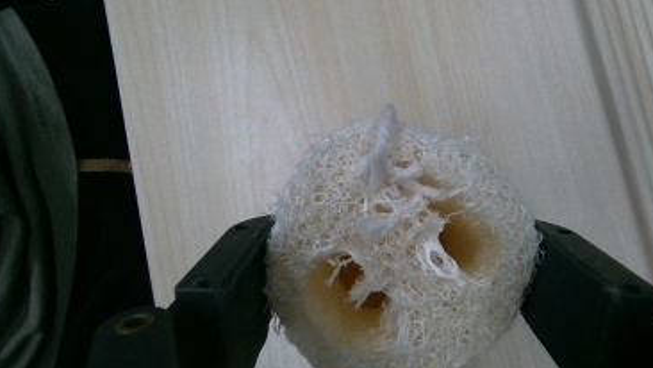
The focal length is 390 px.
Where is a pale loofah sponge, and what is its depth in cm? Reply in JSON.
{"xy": [404, 240], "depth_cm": 7.1}
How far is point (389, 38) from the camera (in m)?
0.17
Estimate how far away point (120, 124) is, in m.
0.30
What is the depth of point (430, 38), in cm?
16.8
